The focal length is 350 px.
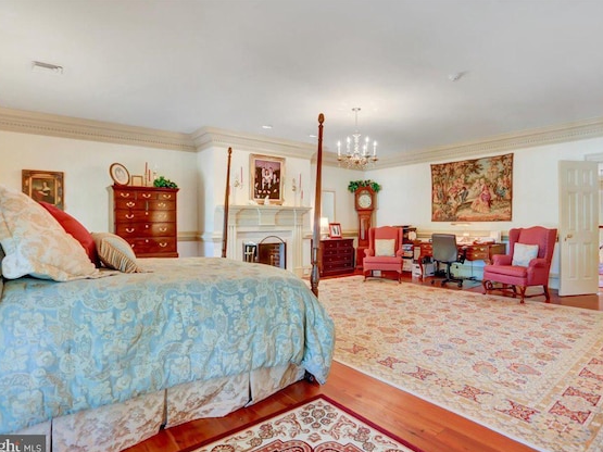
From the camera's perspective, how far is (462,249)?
5.81m

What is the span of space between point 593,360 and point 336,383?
6.82 ft

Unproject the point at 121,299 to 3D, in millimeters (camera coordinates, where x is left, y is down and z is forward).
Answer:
(846, 345, 1686)

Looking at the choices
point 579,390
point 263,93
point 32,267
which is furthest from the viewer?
point 263,93

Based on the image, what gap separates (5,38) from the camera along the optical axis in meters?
3.05

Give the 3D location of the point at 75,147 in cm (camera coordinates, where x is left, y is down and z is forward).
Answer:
(332, -116, 532)

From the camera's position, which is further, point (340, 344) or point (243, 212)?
point (243, 212)

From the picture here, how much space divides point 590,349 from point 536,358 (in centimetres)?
60

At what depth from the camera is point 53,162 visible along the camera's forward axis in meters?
5.18

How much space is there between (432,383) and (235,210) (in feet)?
14.1

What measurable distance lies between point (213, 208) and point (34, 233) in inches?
167

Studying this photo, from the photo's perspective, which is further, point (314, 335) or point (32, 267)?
point (314, 335)

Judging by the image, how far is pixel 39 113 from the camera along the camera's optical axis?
4.97 metres

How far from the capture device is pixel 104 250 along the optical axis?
84.4 inches

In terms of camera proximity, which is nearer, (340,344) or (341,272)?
(340,344)

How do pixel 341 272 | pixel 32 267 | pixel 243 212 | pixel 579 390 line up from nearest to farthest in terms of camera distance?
pixel 32 267 < pixel 579 390 < pixel 243 212 < pixel 341 272

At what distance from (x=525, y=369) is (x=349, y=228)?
5.90 m

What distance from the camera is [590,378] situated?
2325mm

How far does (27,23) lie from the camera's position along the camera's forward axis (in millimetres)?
2844

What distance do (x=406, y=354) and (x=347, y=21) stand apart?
8.83 ft

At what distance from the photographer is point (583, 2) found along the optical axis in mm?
2377

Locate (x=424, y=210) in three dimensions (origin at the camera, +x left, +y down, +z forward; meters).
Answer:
(-2.62, -0.34, 7.30)

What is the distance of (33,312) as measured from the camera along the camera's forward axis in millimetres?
1526
